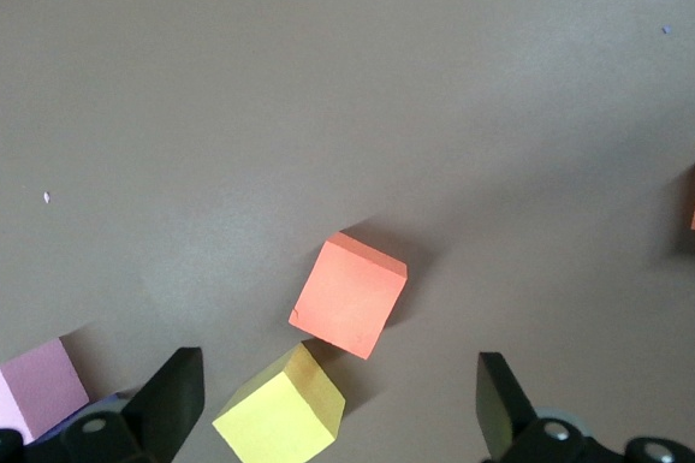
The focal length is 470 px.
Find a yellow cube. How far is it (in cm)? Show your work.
Position in the image: (279, 415)
Edge pixels: (236, 454), (331, 381)
Span in the image = sqrt((331 - 236)**2 + (454 - 381)**2) = 120 px
True span ~ 8.4 cm
Depth = focal length * true span / span in the image = 470 * 8.4 / 120 = 32.9 cm
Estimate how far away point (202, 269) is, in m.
0.375
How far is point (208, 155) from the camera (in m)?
0.371
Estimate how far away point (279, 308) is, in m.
0.372
